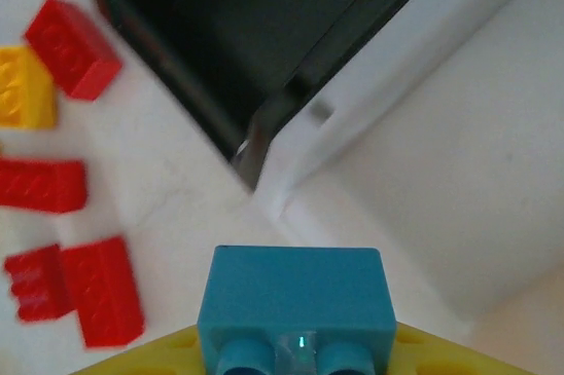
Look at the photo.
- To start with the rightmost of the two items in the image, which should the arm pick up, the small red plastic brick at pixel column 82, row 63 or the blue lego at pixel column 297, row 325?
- The blue lego
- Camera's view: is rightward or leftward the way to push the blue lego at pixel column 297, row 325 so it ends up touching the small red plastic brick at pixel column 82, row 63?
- Leftward
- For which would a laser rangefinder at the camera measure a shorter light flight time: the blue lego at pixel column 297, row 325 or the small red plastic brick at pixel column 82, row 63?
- The blue lego
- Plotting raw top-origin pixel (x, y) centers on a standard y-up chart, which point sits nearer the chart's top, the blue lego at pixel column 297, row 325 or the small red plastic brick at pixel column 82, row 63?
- The blue lego
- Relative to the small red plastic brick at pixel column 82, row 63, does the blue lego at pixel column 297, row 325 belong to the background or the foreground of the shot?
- The foreground
